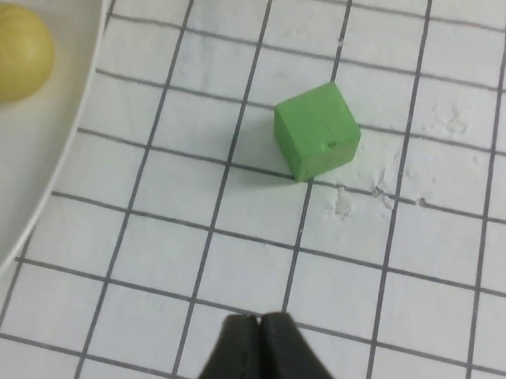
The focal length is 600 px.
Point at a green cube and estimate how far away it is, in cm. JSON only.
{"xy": [317, 130], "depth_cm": 31.8}
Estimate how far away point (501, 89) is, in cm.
36.2
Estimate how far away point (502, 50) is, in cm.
37.1
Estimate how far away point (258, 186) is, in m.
0.35
